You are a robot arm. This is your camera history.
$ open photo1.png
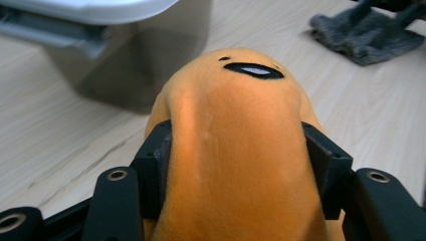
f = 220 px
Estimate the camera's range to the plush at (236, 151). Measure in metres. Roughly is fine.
0.08 m
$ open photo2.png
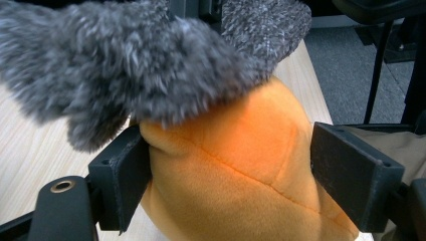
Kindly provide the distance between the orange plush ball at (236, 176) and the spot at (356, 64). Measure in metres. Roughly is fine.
1.31 m
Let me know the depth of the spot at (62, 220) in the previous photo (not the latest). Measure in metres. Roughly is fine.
0.06 m
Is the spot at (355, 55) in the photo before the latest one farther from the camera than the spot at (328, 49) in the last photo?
nope
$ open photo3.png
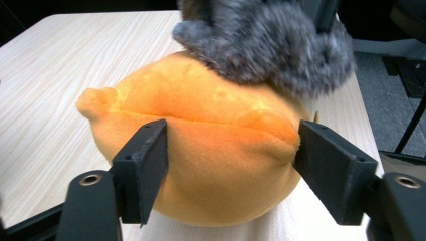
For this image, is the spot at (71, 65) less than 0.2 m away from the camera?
nope
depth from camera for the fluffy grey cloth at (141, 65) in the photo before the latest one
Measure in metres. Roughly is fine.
0.07 m
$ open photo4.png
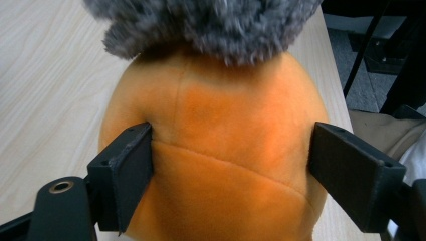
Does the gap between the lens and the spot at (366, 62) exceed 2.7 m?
nope
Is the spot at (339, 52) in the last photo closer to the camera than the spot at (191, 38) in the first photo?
nope
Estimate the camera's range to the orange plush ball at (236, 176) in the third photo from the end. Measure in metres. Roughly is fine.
0.08 m
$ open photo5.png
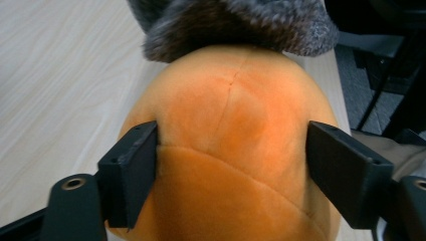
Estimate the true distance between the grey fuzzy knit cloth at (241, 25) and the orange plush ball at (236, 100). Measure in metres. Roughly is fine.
0.05 m
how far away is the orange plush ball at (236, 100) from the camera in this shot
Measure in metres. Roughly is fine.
0.08 m
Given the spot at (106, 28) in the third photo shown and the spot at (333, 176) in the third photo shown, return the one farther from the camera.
the spot at (106, 28) in the third photo shown
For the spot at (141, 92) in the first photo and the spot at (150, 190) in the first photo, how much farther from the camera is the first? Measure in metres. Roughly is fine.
0.16 m
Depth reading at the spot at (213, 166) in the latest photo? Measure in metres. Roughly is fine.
0.08 m
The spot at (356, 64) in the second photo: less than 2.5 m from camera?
yep
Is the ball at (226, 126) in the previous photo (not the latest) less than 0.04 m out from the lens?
nope
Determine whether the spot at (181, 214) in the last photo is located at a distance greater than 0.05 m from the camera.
yep
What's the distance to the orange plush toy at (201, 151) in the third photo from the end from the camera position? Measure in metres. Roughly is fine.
0.09 m
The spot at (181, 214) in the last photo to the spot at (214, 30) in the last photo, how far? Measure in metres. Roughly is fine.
0.08 m
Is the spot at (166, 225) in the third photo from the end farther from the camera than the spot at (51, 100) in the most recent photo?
nope
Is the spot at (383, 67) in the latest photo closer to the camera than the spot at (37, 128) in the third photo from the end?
nope
